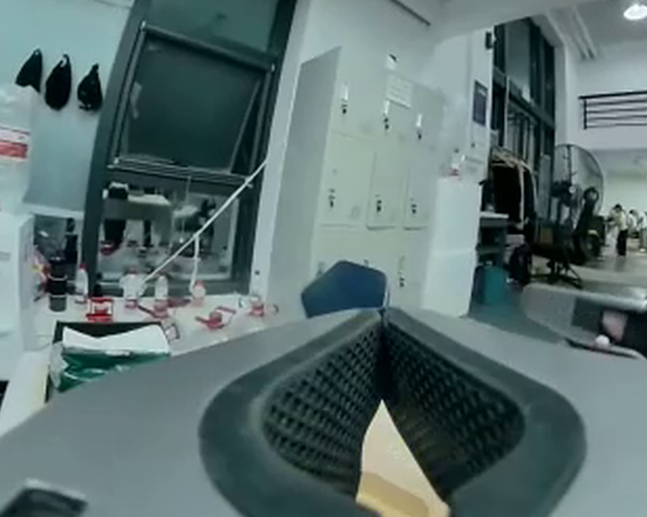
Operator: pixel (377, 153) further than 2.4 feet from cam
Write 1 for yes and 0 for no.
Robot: 1
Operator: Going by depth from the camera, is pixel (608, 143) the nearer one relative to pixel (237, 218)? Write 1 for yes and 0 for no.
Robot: 0
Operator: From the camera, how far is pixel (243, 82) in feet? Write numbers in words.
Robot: Seven feet
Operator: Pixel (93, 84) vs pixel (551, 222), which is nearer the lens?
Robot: Pixel (93, 84)
